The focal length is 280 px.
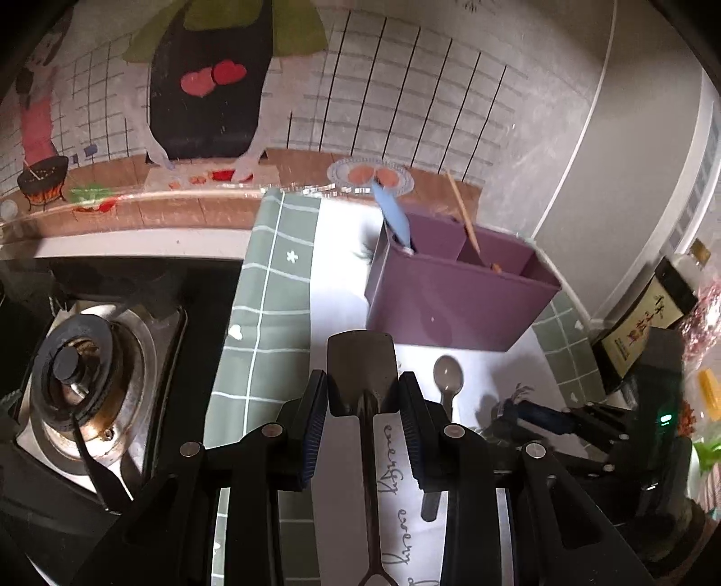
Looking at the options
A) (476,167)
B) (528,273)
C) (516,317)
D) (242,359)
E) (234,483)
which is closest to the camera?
(234,483)

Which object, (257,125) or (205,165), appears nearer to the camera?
(257,125)

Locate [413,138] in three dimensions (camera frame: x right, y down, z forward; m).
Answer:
(0.066, -0.211, 0.301)

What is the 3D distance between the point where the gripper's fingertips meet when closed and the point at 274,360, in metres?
0.122

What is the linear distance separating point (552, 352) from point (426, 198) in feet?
0.920

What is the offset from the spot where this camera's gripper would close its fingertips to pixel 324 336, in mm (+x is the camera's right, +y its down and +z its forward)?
(-34, -5, 126)

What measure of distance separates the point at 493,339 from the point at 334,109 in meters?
0.318

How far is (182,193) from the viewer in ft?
0.991

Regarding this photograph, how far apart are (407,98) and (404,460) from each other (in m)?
0.377

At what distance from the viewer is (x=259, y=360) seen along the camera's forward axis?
22.2 centimetres

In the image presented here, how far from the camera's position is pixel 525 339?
0.319 metres

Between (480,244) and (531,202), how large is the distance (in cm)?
21.5

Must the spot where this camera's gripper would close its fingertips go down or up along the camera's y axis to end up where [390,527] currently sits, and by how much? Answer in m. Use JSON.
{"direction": "down", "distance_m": 0.125}

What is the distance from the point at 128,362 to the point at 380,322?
0.240m

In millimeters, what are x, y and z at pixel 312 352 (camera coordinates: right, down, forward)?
(-44, 43, 241)

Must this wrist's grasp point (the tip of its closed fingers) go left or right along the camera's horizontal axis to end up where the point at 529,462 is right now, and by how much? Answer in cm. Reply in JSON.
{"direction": "right", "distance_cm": 4.6}

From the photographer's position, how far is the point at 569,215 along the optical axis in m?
0.341

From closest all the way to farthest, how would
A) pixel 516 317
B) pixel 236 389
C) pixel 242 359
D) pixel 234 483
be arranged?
pixel 234 483 → pixel 236 389 → pixel 242 359 → pixel 516 317

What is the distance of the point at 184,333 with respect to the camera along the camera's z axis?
22.0cm

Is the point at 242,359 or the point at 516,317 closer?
the point at 242,359

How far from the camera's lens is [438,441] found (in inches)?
2.86

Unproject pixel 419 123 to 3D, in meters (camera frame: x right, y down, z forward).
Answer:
(0.072, -0.225, 0.287)

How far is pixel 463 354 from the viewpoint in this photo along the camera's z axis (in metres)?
0.283

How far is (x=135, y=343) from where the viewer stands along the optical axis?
0.636 ft

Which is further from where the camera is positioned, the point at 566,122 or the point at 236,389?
the point at 566,122

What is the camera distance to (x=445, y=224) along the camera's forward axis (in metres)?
0.262

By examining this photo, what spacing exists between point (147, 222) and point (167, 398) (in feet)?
0.951
